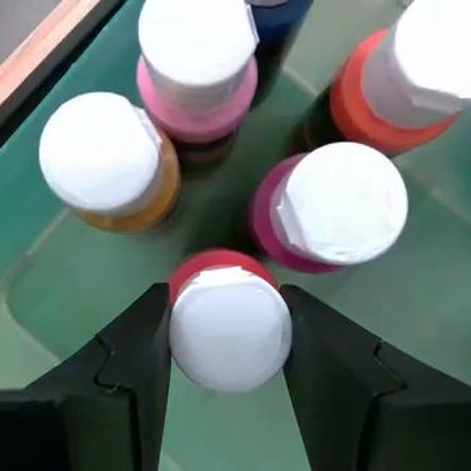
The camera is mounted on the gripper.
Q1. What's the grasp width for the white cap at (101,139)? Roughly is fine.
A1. Around 0.03 m across.

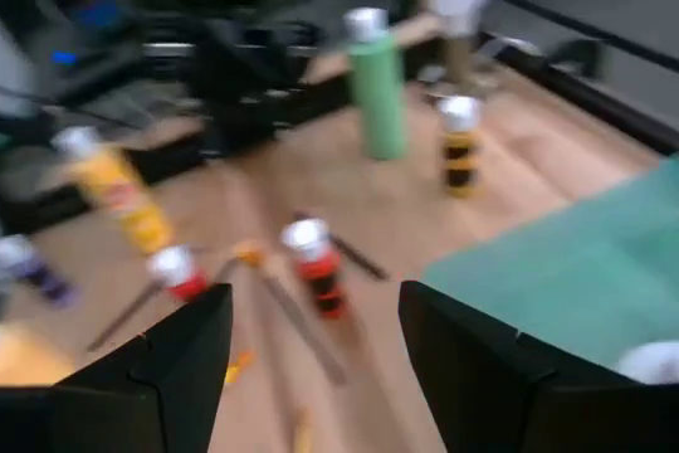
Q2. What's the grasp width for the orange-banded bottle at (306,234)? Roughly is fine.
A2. Around 0.03 m across.

